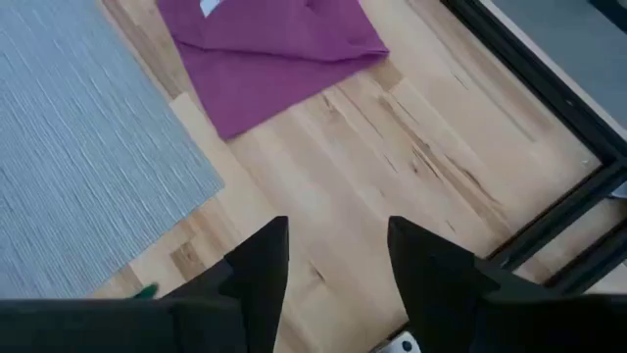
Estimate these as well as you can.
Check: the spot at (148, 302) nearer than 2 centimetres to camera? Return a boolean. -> false
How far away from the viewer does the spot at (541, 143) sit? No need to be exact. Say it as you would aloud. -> thirty-five centimetres
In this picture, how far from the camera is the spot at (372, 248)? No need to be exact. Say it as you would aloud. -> thirty-five centimetres
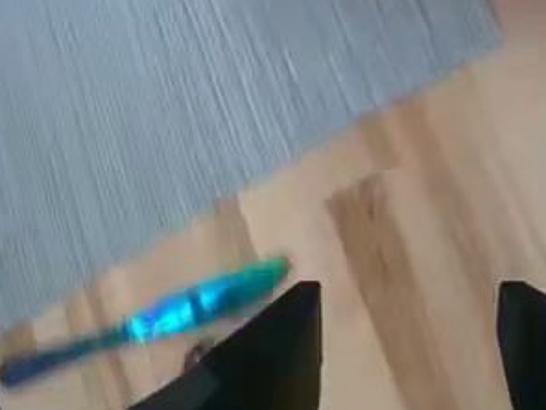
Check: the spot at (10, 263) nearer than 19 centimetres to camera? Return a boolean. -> false
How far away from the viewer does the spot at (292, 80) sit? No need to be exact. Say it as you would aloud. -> twenty-nine centimetres
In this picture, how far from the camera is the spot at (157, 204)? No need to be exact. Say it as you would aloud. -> thirty-four centimetres
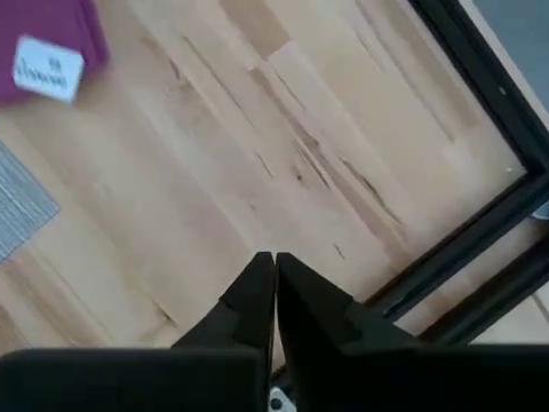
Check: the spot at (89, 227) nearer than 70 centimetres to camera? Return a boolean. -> true
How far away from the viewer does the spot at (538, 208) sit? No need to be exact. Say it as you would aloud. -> thirty-two centimetres
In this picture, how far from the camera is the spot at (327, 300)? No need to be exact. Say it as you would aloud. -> eight centimetres
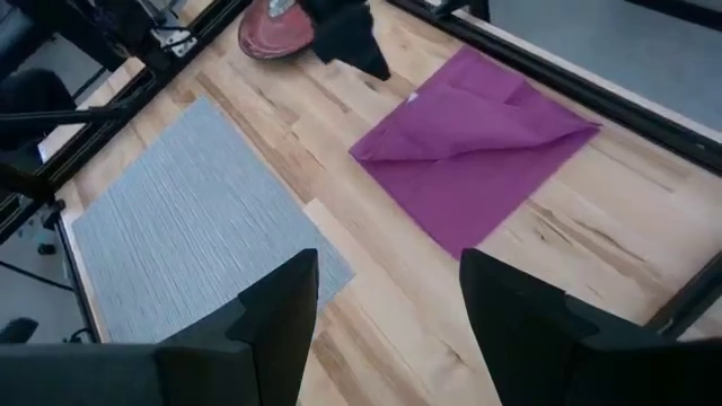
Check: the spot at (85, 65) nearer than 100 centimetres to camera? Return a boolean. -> false
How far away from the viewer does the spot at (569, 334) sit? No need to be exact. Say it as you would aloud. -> six centimetres
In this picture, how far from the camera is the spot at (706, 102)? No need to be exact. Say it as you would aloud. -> one hundred thirteen centimetres
